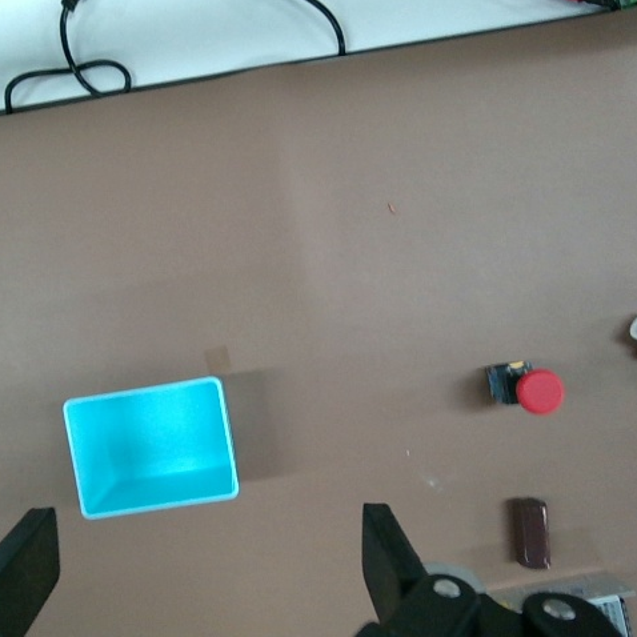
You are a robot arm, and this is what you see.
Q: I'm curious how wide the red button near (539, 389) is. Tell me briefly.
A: A grasp on the red button near (539, 389) requires a jaw opening of about 3.9 centimeters.
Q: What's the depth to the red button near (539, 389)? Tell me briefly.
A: The red button near (539, 389) appears at a camera distance of 43.8 centimeters.
